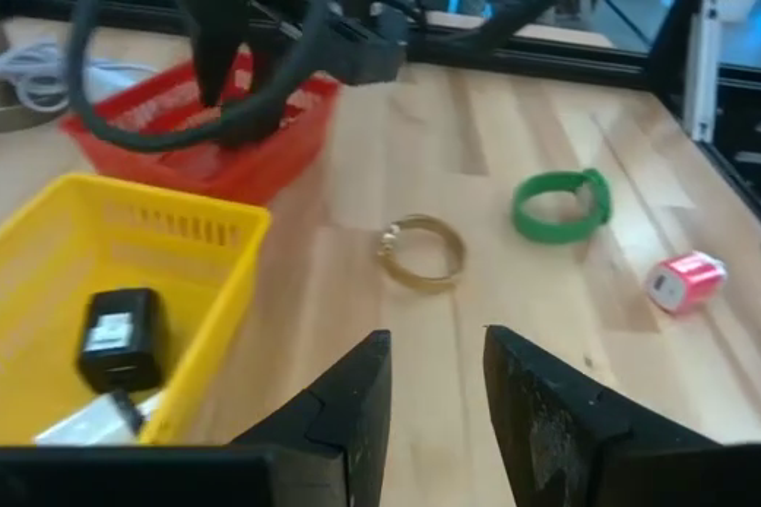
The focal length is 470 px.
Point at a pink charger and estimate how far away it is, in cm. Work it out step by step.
Location: (685, 279)
Endpoints: (652, 297), (721, 263)
Size in pixels = √((721 − 652)² + (297 − 263)²) = 77 px
Actual size ≈ 4.7 cm
Depth = focal length × actual size ÷ size in pixels = 470 × 4.7 ÷ 77 = 28.7 cm
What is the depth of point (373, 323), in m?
0.27
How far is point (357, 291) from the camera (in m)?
0.29
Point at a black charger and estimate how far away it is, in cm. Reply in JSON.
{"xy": [124, 326], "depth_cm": 21.0}
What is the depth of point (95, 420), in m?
0.18
